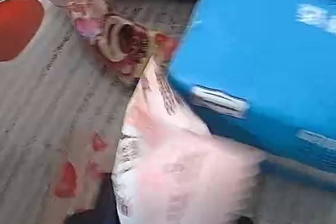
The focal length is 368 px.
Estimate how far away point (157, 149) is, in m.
0.09
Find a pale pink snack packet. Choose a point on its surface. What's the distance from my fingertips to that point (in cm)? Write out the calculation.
Where the fingertips would meet: at (162, 193), depth ≈ 12.9 cm
Pale pink snack packet: at (176, 182), depth ≈ 8.9 cm
Ahead = object depth - fingertip depth = 8.9 - 12.9 = -4.0 cm
Right of the fingertips ≈ 0.3 cm
Down from the fingertips ≈ -1.4 cm
Straight-line distance = sqrt(ahead^2 + right^2 + down^2) = sqrt((-4.0)^2 + 0.3^2 + (-1.4)^2) = 4.2 cm
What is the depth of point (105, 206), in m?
0.10
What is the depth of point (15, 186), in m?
0.16
